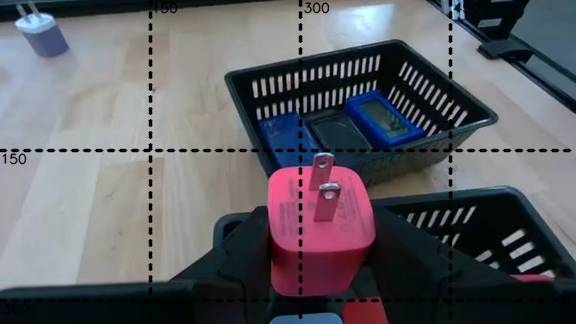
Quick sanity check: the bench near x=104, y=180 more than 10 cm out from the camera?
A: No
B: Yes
B

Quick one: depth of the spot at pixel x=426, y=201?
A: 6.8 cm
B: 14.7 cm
B

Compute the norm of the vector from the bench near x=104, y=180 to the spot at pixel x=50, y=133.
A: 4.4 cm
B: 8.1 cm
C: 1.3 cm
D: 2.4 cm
B

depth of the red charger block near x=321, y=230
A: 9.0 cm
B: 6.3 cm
A

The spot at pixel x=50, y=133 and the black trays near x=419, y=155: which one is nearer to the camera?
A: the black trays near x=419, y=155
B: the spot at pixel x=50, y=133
A

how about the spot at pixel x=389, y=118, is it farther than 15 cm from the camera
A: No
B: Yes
B

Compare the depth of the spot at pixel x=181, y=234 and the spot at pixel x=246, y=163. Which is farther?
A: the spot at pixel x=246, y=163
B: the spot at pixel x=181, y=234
A

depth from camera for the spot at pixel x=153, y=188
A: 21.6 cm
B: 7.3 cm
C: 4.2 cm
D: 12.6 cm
A

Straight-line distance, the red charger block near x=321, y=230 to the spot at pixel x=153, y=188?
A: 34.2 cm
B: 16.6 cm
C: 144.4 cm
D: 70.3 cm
B

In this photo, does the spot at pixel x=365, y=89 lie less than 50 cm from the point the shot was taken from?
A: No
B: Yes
B

